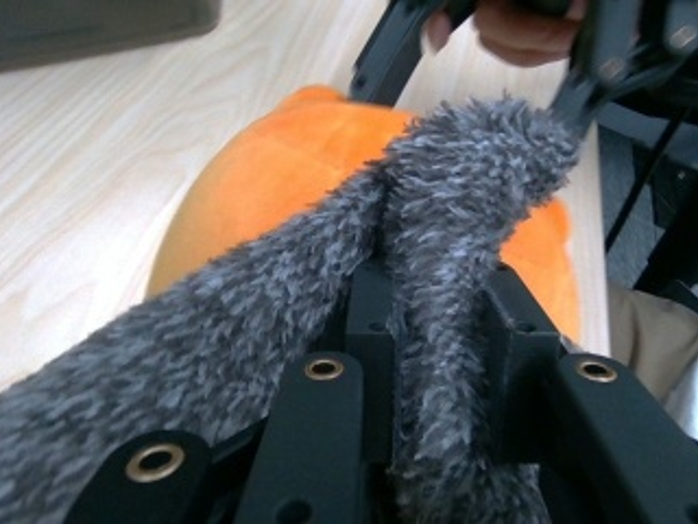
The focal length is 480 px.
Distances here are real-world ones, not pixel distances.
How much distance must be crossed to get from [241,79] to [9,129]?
0.406 feet

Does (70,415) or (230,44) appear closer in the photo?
(70,415)

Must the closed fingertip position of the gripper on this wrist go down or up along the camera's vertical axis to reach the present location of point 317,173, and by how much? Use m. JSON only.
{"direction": "up", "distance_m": 0.030}

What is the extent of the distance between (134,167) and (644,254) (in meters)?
1.256

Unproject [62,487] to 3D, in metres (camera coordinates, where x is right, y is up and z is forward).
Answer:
(-0.039, -0.031, 0.068)

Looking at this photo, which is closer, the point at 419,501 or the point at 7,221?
the point at 419,501

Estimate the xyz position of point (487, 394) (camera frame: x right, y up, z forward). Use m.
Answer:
(0.024, -0.023, 0.080)

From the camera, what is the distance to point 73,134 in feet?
0.844

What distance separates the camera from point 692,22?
0.128m

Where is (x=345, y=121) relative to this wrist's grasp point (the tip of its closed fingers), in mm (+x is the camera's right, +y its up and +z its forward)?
(-20, 47, 21)

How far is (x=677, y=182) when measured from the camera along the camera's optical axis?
4.271 feet

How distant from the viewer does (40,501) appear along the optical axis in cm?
6.6

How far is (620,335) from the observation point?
13.24 inches

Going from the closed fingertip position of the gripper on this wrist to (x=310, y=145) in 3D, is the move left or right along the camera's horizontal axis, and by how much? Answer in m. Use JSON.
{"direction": "left", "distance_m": 0.029}

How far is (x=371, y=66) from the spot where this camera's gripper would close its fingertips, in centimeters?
7.7

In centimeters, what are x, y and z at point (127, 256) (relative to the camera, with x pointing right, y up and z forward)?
(-9.9, 0.2, 22.1)

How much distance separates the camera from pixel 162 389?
79 mm

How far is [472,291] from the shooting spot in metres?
0.087

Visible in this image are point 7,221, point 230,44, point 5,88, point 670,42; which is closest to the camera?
point 670,42

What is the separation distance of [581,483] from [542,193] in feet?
0.203

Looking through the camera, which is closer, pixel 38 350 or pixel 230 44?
pixel 38 350

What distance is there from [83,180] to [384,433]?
0.223 m

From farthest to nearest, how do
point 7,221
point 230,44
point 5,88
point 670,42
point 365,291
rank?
point 230,44 → point 5,88 → point 7,221 → point 670,42 → point 365,291

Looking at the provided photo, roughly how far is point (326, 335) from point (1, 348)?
163mm

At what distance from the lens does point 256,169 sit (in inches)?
5.02

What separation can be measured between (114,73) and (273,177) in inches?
8.66

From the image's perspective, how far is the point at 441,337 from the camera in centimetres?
8.2
